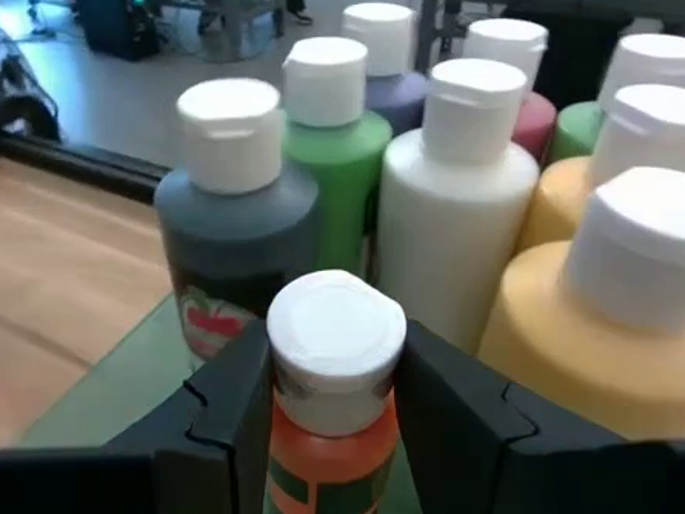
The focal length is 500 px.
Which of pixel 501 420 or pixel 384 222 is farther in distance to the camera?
pixel 384 222

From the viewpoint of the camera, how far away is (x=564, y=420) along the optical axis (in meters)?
0.068

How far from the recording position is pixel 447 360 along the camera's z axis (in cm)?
8.6

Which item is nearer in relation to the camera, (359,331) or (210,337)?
(359,331)

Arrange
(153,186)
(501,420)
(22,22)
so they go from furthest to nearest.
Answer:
(22,22)
(153,186)
(501,420)

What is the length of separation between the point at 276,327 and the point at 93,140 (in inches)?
94.40

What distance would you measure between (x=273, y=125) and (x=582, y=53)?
2.524 metres

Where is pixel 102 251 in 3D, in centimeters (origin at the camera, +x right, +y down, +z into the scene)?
(-16.7, -0.4, 33.2)

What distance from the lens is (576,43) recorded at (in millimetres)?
2249

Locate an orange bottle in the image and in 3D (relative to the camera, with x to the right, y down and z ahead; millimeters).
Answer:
(333, 402), at (-2, 28, 96)

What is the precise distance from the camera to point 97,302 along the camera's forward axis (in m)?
0.295

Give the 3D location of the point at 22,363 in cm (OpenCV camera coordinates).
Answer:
(-17.5, 5.9, 25.6)

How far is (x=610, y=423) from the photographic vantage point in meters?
0.108

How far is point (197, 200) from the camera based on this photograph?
137mm

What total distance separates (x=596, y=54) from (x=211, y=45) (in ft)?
6.989

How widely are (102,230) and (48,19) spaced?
399.4cm

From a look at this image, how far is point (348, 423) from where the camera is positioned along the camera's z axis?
0.102m

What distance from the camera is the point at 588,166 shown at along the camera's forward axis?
0.498 ft
